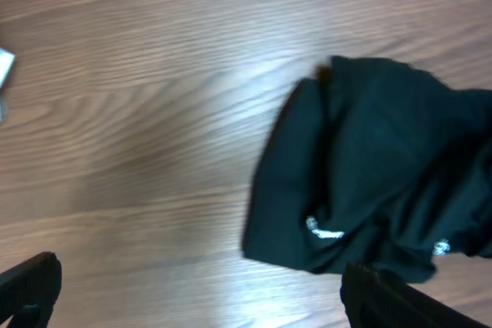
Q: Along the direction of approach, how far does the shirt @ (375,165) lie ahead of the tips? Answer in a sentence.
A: Depth-wise, along the approach, the shirt @ (375,165) lies in front of the fingers by 7.3 in.
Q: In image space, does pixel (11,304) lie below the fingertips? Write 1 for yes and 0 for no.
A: 1.
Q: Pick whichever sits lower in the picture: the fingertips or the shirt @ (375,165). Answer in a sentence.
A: In the picture, the fingertips appear lower than the shirt @ (375,165).
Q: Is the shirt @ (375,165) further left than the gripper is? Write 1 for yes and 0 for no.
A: 0
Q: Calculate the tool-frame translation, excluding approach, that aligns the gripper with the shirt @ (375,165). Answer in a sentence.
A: The sideways and vertical offset from the gripper's axis to the shirt @ (375,165) is 6.6 in to the right and 2.1 in down.
